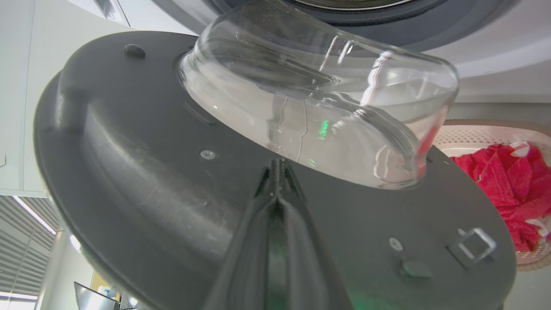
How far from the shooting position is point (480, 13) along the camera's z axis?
0.660 ft

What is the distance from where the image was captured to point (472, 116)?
0.41 m

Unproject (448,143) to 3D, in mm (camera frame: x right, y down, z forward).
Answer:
(410, -26, 483)

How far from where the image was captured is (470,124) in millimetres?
376

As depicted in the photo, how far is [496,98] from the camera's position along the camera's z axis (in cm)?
36.1

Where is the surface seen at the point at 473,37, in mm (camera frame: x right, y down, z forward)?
(238, -139, 238)

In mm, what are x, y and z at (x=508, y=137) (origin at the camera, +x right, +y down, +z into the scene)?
(424, -30, 358)

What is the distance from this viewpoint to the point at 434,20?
0.25 meters

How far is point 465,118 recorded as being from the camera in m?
0.42

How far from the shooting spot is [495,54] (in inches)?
9.86

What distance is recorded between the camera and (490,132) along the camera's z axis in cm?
37.2

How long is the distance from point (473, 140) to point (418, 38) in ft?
1.00

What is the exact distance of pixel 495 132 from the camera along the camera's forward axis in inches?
14.39
